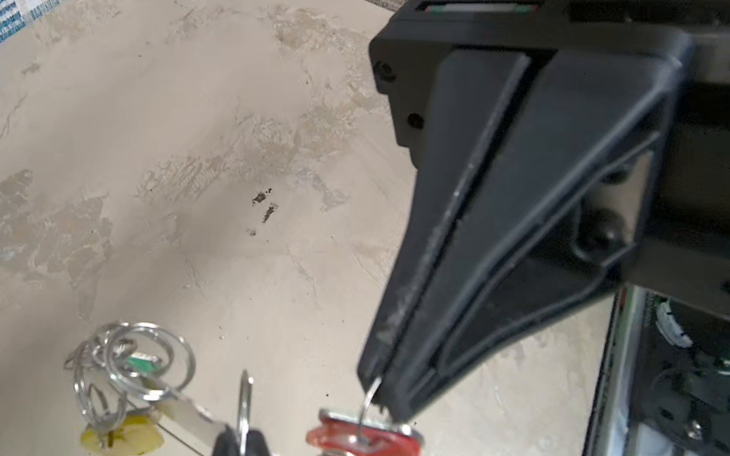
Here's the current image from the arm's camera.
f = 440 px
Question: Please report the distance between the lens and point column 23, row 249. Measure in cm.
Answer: 33.4 cm

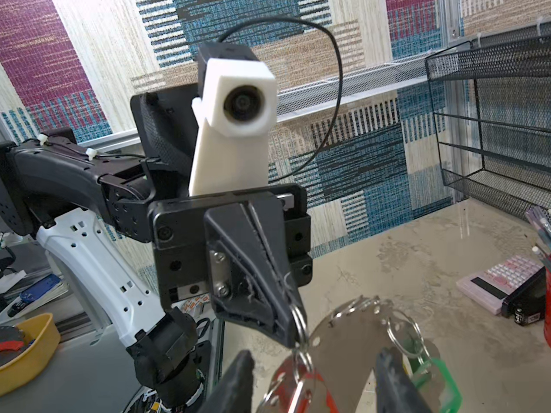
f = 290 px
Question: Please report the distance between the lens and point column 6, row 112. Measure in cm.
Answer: 66.9 cm

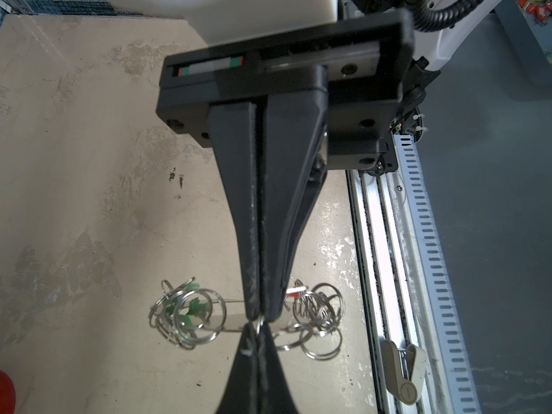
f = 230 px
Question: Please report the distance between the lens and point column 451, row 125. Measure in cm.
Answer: 48.8 cm

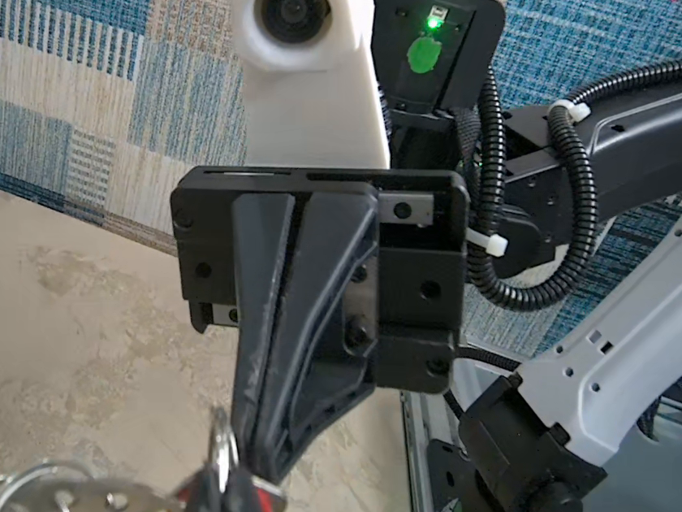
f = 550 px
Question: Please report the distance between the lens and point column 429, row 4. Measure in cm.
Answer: 22.8 cm

